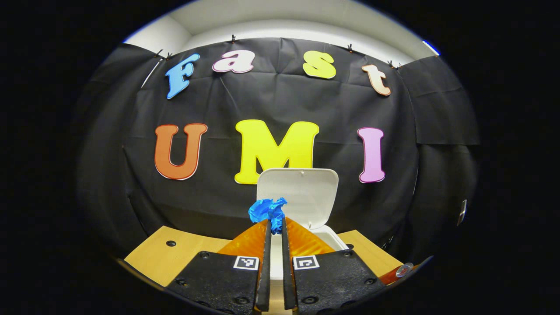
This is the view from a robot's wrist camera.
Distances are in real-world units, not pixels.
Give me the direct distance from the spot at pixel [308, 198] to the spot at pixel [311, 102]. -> 508 millimeters
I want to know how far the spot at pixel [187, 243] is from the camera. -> 456 millimeters
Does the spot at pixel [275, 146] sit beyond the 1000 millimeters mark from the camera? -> no
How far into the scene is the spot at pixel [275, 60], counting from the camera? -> 576 millimeters
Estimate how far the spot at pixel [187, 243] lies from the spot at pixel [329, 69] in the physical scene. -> 1275 millimeters
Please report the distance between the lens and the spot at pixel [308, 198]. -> 311 millimeters
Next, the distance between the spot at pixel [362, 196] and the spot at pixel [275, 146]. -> 510 millimeters
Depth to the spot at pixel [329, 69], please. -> 594 millimeters
